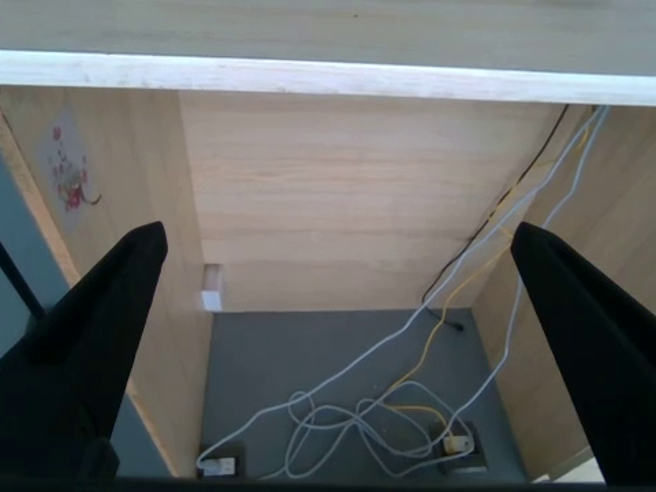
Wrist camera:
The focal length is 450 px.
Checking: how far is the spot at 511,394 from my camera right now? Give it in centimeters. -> 113.4
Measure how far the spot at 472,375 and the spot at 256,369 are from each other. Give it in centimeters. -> 55.9
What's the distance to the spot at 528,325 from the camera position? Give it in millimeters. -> 1073
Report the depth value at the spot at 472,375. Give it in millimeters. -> 1205
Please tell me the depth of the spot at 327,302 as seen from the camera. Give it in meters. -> 1.257
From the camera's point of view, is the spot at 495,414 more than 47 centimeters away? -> Yes
